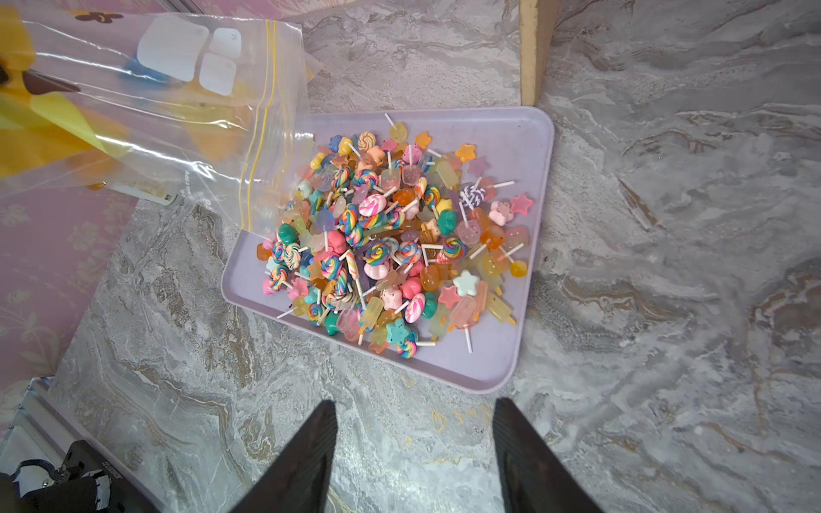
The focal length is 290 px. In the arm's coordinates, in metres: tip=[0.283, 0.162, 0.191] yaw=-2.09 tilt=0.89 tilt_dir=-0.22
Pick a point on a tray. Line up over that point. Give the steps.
Tray: at (479, 360)
Where the gripper would land: (480, 390)
Gap right in the image ~ 0.000 m
Gap up in the image ~ 0.023 m
Image right, in the arm's axes = (cos(yaw), sin(yaw)) = (cos(-2.09), sin(-2.09)) = (-0.496, -0.868)
Image up, in the arm's axes = (-sin(yaw), cos(yaw)) = (0.868, -0.496)
Move = gap right * image right + gap up * image up = 0.000 * (-0.496, -0.868) + 0.023 * (0.868, -0.496) = (0.020, -0.011) m
Target = tip + move = (0.283, 0.162) + (0.020, -0.011) = (0.303, 0.151) m
Length of the move = sqrt(0.020**2 + (-0.011)**2) = 0.023 m
Lined up to begin with (within 0.02 m)? 0.023 >= 0.02, so no
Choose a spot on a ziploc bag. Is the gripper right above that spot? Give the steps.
Ziploc bag: at (155, 111)
Where the gripper would land: (480, 390)
Gap right in the image ~ -0.168 m
Gap up in the image ~ 0.157 m
Image right, in the arm's axes = (cos(yaw), sin(yaw)) = (cos(-2.09), sin(-2.09)) = (-0.496, -0.868)
Image up, in the arm's axes = (-sin(yaw), cos(yaw)) = (0.868, -0.496)
Move = gap right * image right + gap up * image up = -0.168 * (-0.496, -0.868) + 0.157 * (0.868, -0.496) = (0.220, 0.068) m
Target = tip + move = (0.283, 0.162) + (0.220, 0.068) = (0.503, 0.230) m
Length of the move = sqrt(0.220**2 + 0.068**2) = 0.230 m
Lined up (within 0.02 m)? 0.230 >= 0.02, so no
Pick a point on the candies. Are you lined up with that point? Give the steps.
Candies: at (391, 239)
Where the gripper would land: (480, 390)
Gap right in the image ~ -0.075 m
Gap up in the image ~ 0.130 m
Image right, in the arm's axes = (cos(yaw), sin(yaw)) = (cos(-2.09), sin(-2.09)) = (-0.496, -0.868)
Image up, in the arm's axes = (-sin(yaw), cos(yaw)) = (0.868, -0.496)
Move = gap right * image right + gap up * image up = -0.075 * (-0.496, -0.868) + 0.130 * (0.868, -0.496) = (0.150, 0.001) m
Target = tip + move = (0.283, 0.162) + (0.150, 0.001) = (0.433, 0.163) m
Length of the move = sqrt(0.150**2 + 0.001**2) = 0.150 m
Lined up (within 0.02 m)? 0.150 >= 0.02, so no
